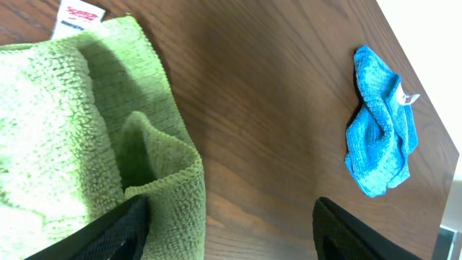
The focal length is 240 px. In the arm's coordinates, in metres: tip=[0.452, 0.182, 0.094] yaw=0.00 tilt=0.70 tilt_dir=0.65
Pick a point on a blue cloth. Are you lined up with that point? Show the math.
Blue cloth: at (382, 141)
Spot straight below the gripper: (154, 170)
Gap right in the image ≈ 0.263 m
Gap up in the image ≈ 0.016 m
Image right, in the arm's axes = (cos(yaw), sin(yaw)) = (cos(0.00), sin(0.00)) = (1.000, 0.000)
Image up, in the arm's axes = (-sin(yaw), cos(yaw)) = (0.000, 1.000)
Move = gap right * image right + gap up * image up = 0.263 * (1.000, 0.000) + 0.016 * (0.000, 1.000) = (0.263, 0.016) m
New position = tip + move = (0.452, 0.182) + (0.263, 0.016) = (0.715, 0.198) m
Distance to move = sqrt(0.263^2 + 0.016^2) = 0.263 m
Lined up (within 0.02 m)? 0.263 >= 0.02, so no
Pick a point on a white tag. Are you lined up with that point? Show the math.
White tag: at (406, 100)
Spot straight below the gripper: (154, 170)
Gap right in the image ≈ 0.319 m
Gap up in the image ≈ 0.070 m
Image right, in the arm's axes = (cos(yaw), sin(yaw)) = (cos(0.00), sin(0.00)) = (1.000, 0.000)
Image up, in the arm's axes = (-sin(yaw), cos(yaw)) = (0.000, 1.000)
Move = gap right * image right + gap up * image up = 0.319 * (1.000, 0.000) + 0.070 * (0.000, 1.000) = (0.319, 0.070) m
New position = tip + move = (0.452, 0.182) + (0.319, 0.070) = (0.771, 0.252) m
Distance to move = sqrt(0.319^2 + 0.070^2) = 0.327 m
Lined up (within 0.02 m)? 0.327 >= 0.02, so no
